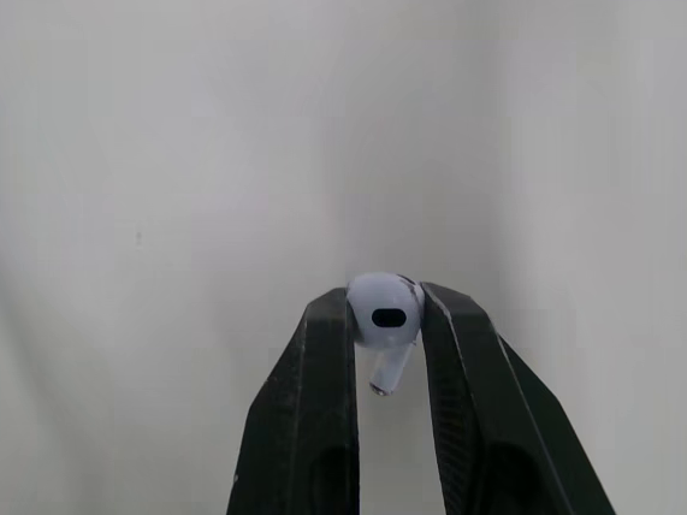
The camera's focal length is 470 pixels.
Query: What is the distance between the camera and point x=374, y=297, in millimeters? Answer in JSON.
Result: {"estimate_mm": 95}
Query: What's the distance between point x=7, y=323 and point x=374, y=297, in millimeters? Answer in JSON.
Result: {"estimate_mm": 113}
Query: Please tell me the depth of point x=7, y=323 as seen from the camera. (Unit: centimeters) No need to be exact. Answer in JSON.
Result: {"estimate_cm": 14}
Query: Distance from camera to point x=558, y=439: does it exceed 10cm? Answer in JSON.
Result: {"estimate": false}
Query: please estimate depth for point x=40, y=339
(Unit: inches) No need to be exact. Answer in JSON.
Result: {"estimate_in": 5}
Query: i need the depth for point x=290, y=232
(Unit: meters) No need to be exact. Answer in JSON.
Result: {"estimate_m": 0.13}
